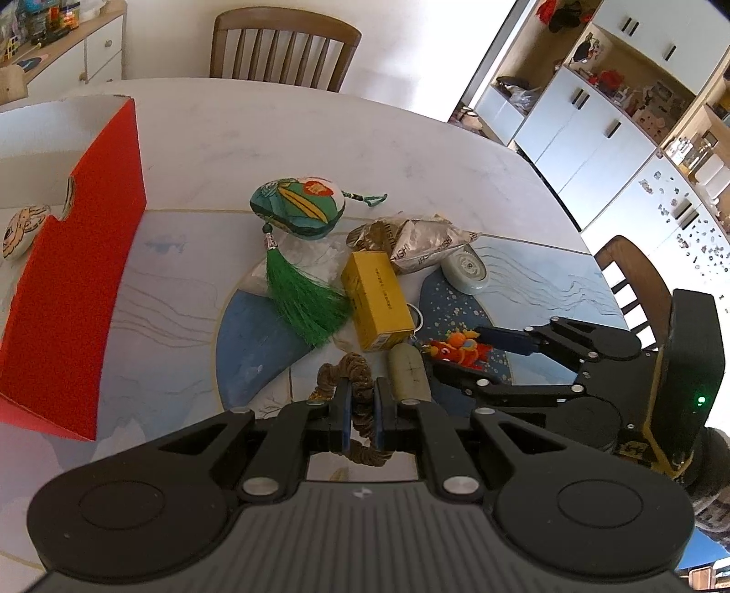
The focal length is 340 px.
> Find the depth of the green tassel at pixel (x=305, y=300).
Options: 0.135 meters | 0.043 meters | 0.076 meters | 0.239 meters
0.239 meters
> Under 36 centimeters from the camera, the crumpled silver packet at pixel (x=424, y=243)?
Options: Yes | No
Yes
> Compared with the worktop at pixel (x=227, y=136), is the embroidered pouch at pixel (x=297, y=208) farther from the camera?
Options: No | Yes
No
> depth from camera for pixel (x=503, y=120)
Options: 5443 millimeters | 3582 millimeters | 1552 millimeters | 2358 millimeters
2358 millimeters
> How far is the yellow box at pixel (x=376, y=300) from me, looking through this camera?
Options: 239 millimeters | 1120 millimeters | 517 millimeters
239 millimeters
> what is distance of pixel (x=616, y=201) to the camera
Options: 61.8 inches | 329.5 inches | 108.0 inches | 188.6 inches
61.8 inches
